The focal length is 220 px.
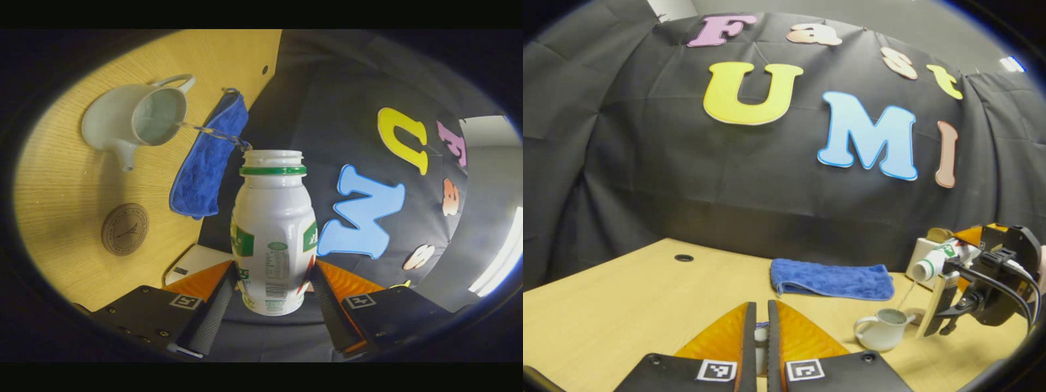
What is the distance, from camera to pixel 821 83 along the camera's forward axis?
754mm

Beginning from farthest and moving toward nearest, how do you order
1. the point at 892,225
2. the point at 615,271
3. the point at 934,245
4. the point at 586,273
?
the point at 892,225
the point at 934,245
the point at 615,271
the point at 586,273

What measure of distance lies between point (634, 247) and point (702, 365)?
896 millimetres

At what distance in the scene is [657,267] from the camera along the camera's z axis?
1.512 ft

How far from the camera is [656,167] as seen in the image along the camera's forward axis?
67.4 centimetres

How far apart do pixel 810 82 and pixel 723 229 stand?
2.442 ft

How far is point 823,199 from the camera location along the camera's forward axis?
726 millimetres

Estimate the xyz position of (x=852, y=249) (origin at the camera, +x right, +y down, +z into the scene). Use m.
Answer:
(0.251, 0.215, 0.728)

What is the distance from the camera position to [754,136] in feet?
2.397

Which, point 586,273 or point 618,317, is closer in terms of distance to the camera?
point 618,317

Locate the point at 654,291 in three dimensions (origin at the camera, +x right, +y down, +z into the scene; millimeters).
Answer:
(-266, 222, 338)

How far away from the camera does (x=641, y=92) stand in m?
0.639

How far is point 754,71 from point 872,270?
0.953m

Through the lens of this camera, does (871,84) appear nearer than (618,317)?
No

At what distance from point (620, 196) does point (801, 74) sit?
3.017 feet

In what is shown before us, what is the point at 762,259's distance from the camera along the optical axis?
0.733 metres

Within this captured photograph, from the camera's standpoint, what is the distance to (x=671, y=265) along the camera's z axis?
503 mm

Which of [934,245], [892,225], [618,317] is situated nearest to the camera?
[618,317]

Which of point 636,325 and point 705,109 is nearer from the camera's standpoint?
point 636,325

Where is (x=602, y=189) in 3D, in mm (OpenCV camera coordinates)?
(-734, -50, 636)

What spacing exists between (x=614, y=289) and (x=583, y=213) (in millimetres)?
627

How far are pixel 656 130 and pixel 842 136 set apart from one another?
688mm

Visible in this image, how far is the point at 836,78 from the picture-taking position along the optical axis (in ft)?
2.489
